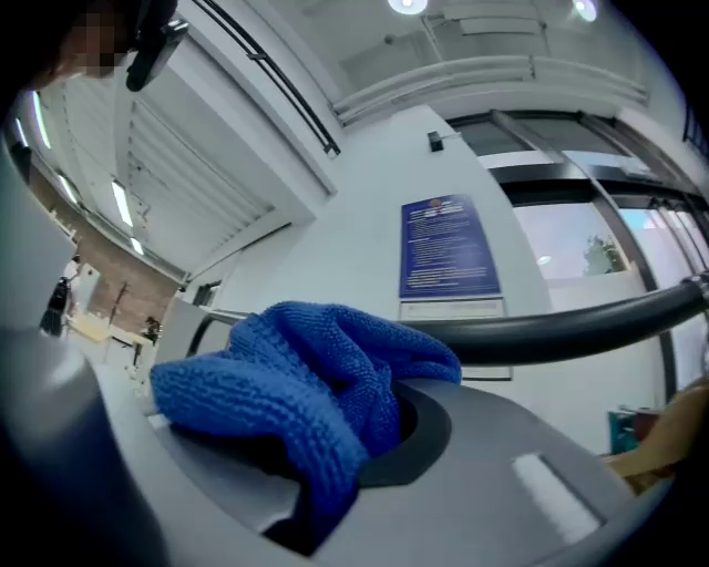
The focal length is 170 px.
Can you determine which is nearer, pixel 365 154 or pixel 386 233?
pixel 386 233

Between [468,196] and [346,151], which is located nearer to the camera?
[468,196]

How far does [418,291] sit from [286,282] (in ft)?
2.43

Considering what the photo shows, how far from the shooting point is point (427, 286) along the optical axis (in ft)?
1.61

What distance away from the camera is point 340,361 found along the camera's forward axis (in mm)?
72

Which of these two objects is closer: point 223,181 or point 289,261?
point 289,261

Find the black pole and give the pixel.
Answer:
[576,327]

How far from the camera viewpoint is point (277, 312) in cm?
7.7

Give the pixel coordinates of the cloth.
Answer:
[300,389]

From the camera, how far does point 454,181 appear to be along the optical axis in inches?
25.22

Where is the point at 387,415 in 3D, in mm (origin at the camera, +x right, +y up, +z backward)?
(15, -64, -66)

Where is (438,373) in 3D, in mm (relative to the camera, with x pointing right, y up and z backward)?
(46, -51, -80)

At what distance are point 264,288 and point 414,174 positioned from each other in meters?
1.17

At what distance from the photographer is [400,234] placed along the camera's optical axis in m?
0.65

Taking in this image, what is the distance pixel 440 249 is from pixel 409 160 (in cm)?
78.8

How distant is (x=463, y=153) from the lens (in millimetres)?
708

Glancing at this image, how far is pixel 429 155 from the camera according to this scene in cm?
84.0

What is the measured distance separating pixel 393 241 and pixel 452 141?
0.91 m

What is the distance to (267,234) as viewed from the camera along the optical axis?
5.010 ft
